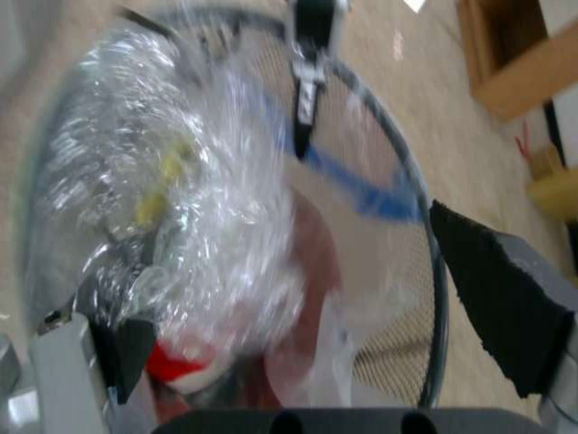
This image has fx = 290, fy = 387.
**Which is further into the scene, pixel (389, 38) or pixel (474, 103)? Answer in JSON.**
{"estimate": "pixel (474, 103)"}

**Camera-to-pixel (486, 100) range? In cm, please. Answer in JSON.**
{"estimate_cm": 128}

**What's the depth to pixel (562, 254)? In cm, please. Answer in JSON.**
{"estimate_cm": 144}

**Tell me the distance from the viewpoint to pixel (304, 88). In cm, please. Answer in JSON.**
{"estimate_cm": 23}

